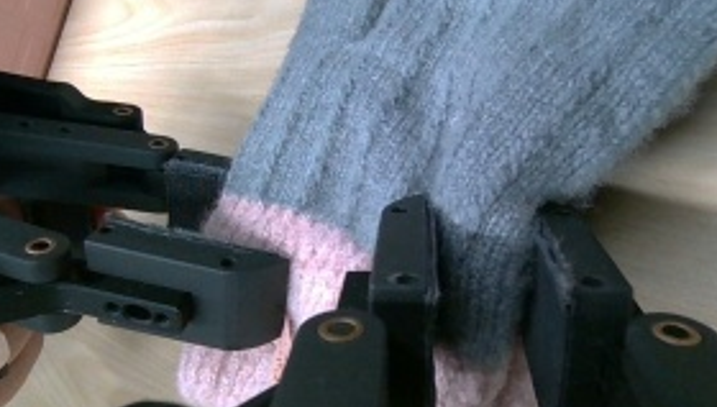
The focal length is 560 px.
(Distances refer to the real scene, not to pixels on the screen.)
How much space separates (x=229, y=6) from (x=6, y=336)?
15.2 centimetres

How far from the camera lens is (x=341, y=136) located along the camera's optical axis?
0.388ft

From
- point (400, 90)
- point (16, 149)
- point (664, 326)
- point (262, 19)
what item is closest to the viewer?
point (664, 326)

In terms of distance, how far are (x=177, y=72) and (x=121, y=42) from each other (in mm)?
71

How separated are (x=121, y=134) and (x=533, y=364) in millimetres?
123

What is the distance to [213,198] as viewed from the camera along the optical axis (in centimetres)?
14.8

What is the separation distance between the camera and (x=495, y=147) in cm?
9.1

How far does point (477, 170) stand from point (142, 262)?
0.235 ft

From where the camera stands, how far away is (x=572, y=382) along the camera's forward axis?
70 mm

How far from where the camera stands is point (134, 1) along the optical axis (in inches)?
12.13

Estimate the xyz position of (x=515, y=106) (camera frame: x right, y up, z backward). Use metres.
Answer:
(0.026, 0.016, -0.091)

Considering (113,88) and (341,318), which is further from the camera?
(113,88)

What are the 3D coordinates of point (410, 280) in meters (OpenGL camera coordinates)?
(0.007, -0.010, -0.074)

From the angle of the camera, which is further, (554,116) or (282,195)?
(282,195)

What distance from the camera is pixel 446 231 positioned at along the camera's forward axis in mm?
93

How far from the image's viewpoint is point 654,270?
10.5 cm

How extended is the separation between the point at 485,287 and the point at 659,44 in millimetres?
47

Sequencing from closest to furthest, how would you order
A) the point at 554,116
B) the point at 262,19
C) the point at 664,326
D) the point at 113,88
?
1. the point at 664,326
2. the point at 554,116
3. the point at 262,19
4. the point at 113,88

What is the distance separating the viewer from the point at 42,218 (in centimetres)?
16.6

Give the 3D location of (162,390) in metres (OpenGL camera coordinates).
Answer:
(-0.069, -0.067, -0.207)

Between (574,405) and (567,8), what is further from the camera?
(567,8)

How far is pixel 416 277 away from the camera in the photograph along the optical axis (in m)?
0.073

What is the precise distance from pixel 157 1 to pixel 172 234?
205 mm
